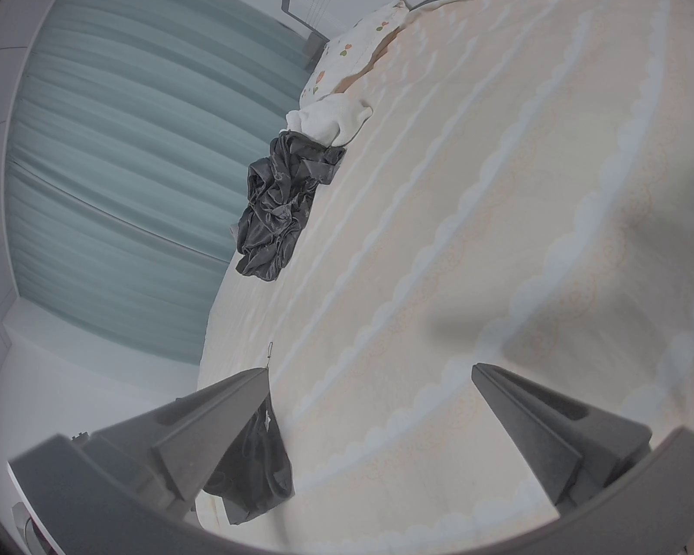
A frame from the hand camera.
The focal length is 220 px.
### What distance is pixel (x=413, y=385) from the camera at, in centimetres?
13.9 centimetres

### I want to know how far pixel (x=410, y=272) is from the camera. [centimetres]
17.2 centimetres

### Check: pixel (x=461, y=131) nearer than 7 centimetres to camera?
No

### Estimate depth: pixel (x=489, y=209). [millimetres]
126 millimetres

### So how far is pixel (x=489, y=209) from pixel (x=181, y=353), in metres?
3.105 metres

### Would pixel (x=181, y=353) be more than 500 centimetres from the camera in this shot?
No

